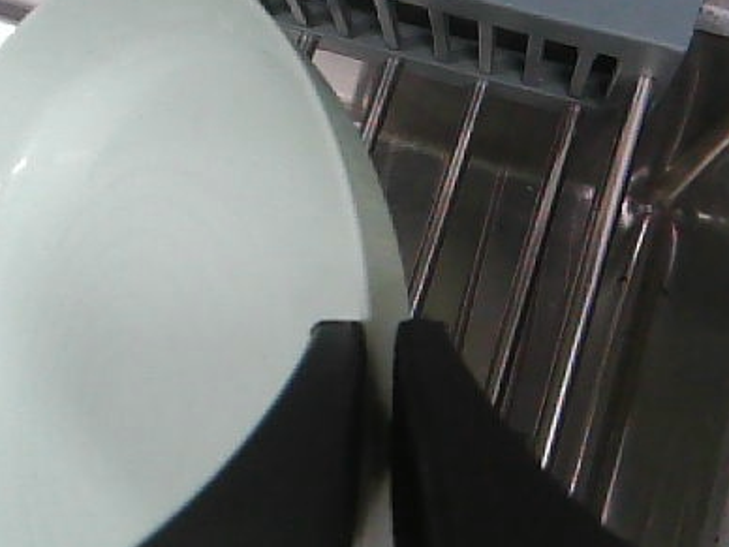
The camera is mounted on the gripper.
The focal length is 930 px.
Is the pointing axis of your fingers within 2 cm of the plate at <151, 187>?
no

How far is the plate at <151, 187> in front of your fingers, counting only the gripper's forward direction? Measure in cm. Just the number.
6.8

